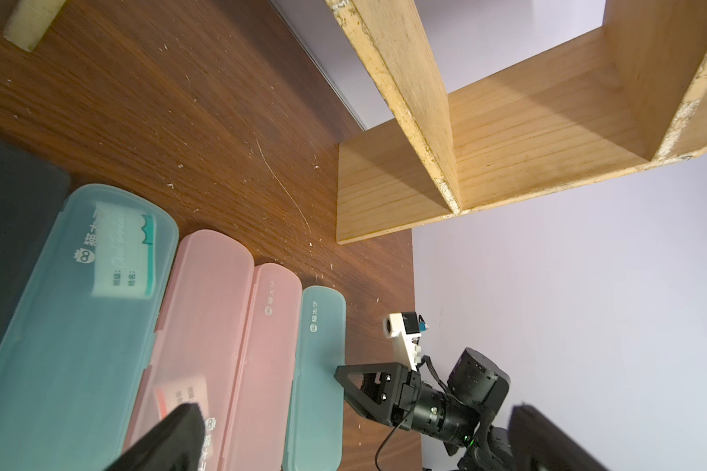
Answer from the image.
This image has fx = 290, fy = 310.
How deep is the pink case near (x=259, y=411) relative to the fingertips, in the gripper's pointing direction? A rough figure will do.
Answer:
14 cm
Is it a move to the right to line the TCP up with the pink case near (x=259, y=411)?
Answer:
no
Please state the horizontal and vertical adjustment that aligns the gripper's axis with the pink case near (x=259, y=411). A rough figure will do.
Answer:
left by 11 cm / down by 19 cm
